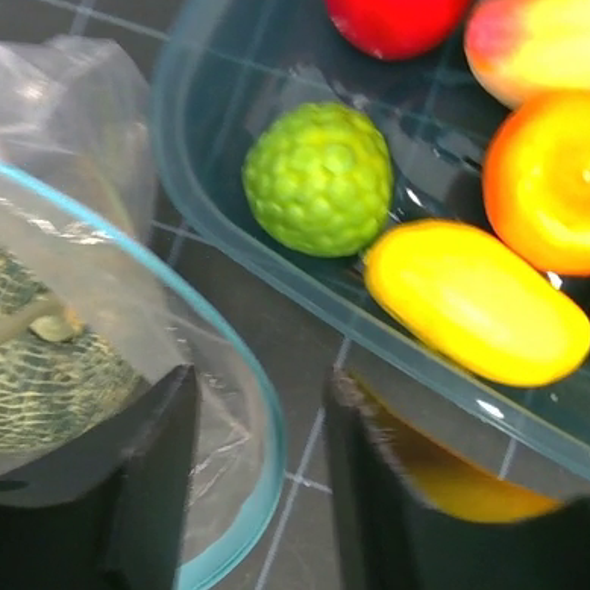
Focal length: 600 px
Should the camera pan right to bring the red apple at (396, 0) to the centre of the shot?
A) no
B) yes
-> B
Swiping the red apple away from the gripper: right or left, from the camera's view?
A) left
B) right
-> B
